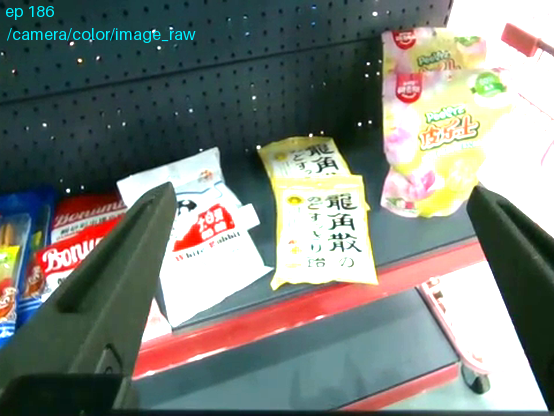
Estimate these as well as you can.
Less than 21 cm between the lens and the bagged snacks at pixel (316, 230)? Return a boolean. False
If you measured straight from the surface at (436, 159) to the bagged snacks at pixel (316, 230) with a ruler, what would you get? ~18.9 cm
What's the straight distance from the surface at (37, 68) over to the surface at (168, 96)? ~16.0 cm
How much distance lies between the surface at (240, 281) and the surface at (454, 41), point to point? ~47.9 cm
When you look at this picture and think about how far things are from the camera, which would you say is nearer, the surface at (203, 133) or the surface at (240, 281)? The surface at (240, 281)
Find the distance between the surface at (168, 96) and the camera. ~56.6 cm
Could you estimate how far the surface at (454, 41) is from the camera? ~57.3 cm
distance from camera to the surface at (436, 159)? ~50.4 cm
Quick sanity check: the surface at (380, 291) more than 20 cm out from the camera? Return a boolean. True
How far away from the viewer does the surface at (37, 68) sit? ~50.0 cm
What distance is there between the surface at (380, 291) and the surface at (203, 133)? ~36.5 cm
